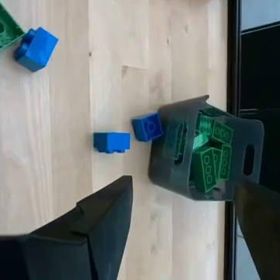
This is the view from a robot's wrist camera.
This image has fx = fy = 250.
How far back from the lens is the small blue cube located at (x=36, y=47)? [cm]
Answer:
23.0
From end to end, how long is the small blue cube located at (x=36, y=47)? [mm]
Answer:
41
